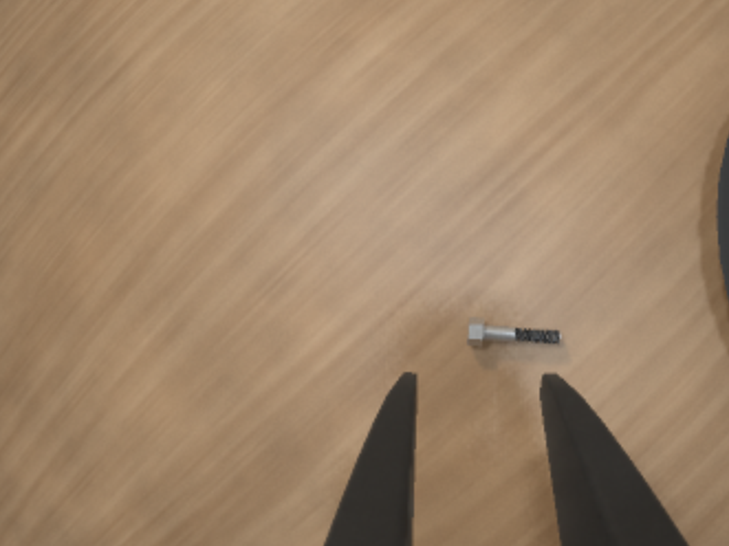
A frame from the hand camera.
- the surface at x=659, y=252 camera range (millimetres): 204
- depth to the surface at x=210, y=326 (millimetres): 241
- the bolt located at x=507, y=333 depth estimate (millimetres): 207
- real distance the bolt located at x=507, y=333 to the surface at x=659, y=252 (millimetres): 70
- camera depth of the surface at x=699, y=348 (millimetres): 197
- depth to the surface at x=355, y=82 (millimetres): 238
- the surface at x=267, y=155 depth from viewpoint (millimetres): 243
